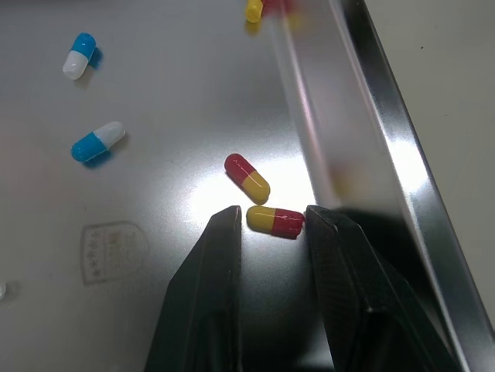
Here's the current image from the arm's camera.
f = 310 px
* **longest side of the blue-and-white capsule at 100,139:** 2.1 centimeters.
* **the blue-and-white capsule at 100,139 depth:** 11.1 centimeters.
